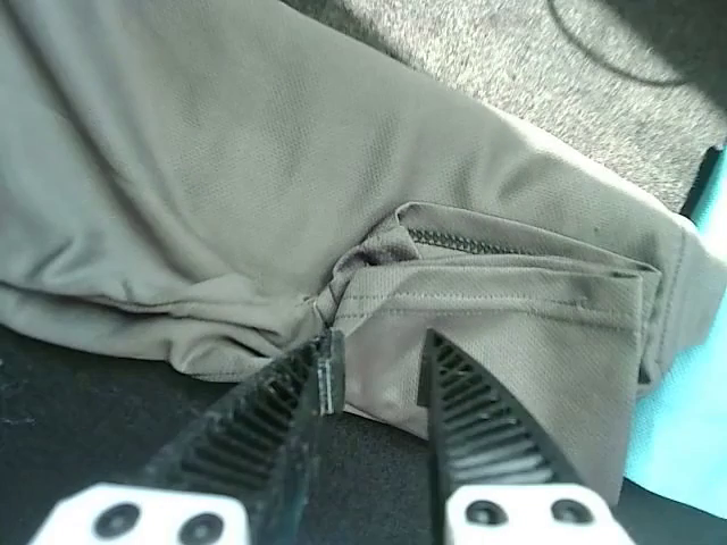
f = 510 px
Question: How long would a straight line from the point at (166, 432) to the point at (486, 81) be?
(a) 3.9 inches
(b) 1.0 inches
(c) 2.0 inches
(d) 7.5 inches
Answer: (d)

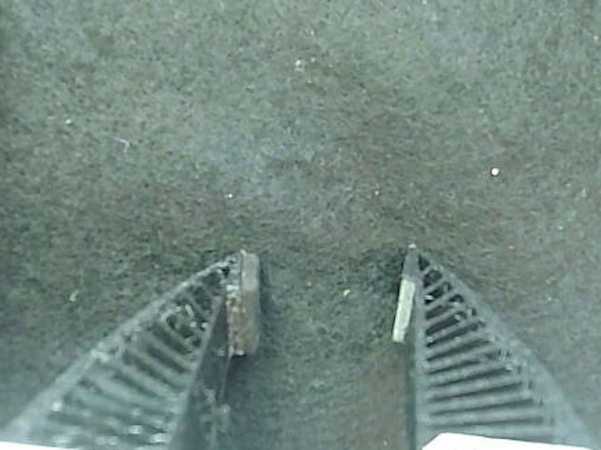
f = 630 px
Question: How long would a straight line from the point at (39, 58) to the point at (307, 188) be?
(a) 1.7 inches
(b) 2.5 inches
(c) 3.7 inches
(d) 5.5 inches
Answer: (b)

